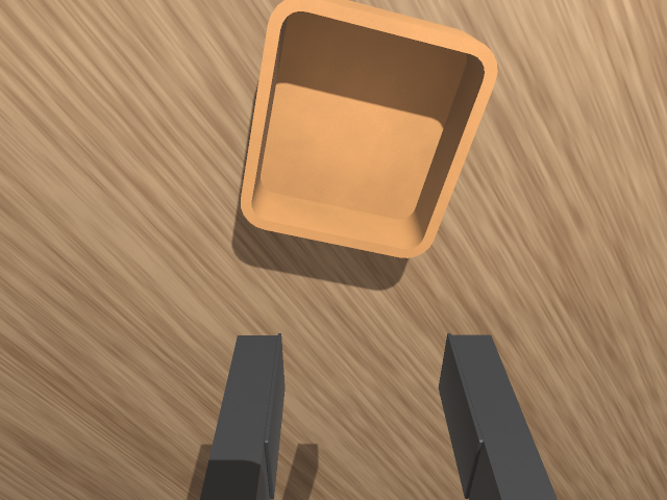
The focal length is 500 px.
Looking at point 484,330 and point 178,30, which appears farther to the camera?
point 484,330

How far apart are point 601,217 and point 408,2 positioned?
181mm

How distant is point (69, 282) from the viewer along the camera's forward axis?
0.347 meters

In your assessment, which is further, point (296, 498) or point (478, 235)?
point (296, 498)

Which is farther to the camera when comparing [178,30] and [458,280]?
[458,280]

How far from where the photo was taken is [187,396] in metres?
0.404

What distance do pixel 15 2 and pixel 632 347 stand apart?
17.73 inches

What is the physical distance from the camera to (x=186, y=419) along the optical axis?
0.417 m

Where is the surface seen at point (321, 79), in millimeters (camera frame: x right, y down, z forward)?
(-7, -93, 274)

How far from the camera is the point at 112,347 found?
377 millimetres

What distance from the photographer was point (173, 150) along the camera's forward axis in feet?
0.978

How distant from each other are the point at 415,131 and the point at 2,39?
228mm

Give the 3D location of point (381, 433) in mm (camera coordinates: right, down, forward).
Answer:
(41, 156, 425)

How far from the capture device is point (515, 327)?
1.200 ft

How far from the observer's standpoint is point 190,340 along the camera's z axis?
1.225ft

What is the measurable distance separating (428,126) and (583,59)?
8.8cm

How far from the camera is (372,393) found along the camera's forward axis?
40.1 centimetres
